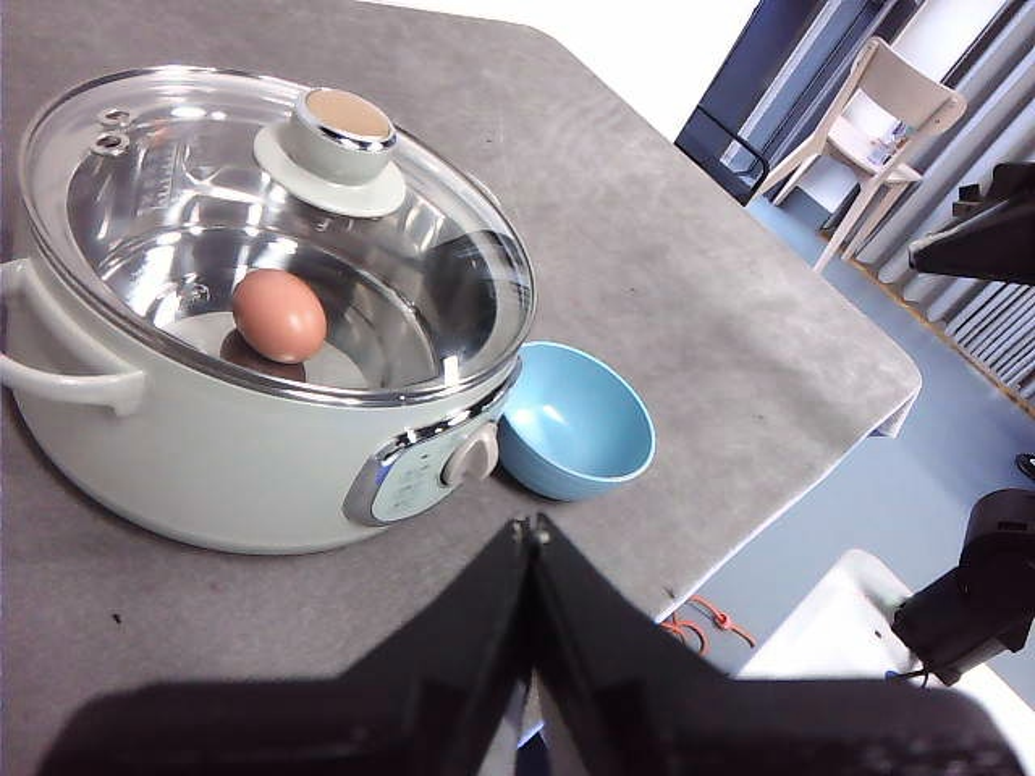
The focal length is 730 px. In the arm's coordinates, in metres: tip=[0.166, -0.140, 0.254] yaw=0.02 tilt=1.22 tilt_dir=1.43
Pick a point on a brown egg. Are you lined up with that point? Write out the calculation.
Brown egg: at (278, 316)
Where the gripper would land if it went straight down: below the picture
Offset right in the picture ≈ -0.071 m
Offset up in the picture ≈ 0.227 m
Picture right, in the arm's axes = (cos(yaw), sin(yaw)) = (cos(0.02), sin(0.02)) = (1.000, 0.020)
Picture up, in the arm's axes = (-sin(yaw), cos(yaw)) = (-0.020, 1.000)
Move = offset right × picture right + offset up × picture up = -0.071 × (1.000, 0.020) + 0.227 × (-0.020, 1.000) = (-0.076, 0.226) m
Target = tip + move = (0.166, -0.140) + (-0.076, 0.226) = (0.090, 0.086) m
Length of the move = √((-0.076)² + 0.226²) = 0.238 m
Lined up (within 0.02 m)? 0.238 ≥ 0.02, so no
